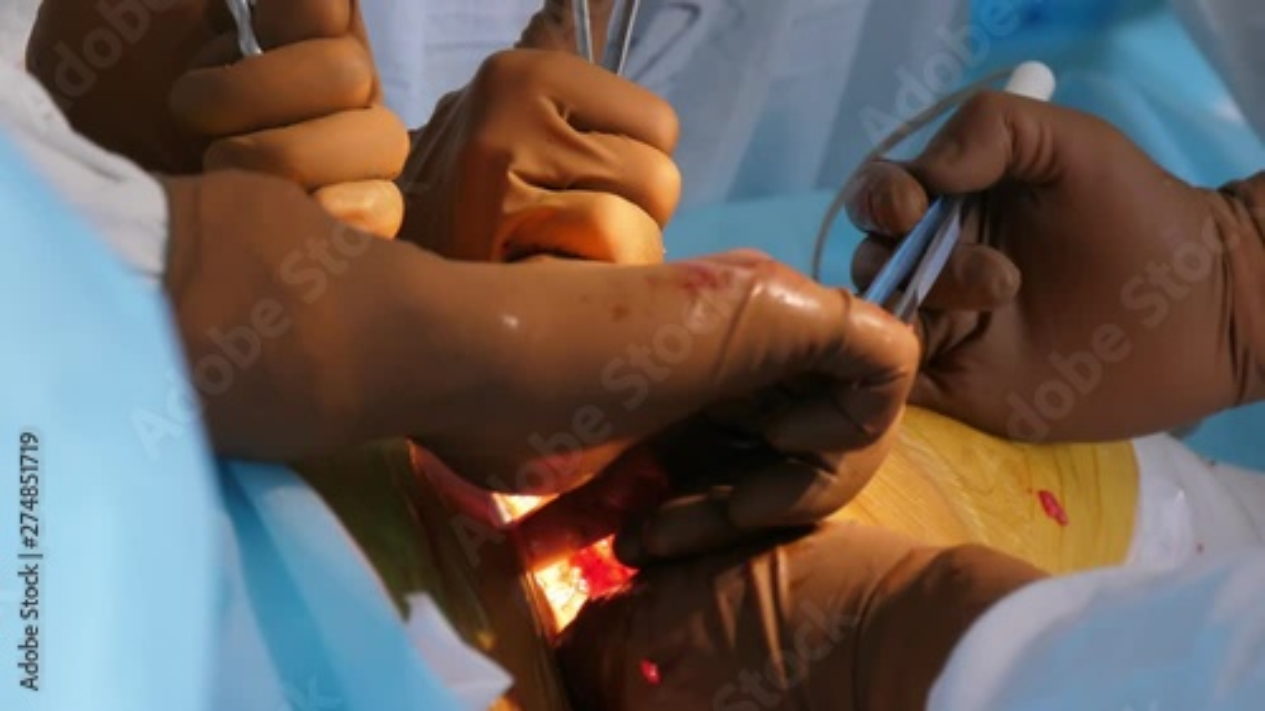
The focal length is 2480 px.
Which is nearer to the camera, would you say: the surface at 570,578 or the surface at 537,345?
surface at 537,345
So how far is the brown latex surgical glove at 502,345 from the surface at 18,383 (metres)?
0.163
Can you tell how far the brown latex surgical glove at 502,345 is from the camera (metres)?
0.772
Compute the depth of the surface at 18,383 in camera coordinates. (Unit: metres)
0.668
depth from camera for the surface at 745,421
(Unit: metres)
0.910
If I drew a straight line from the surface at 745,421 to the surface at 537,345, how long would it be (metres)?
0.154
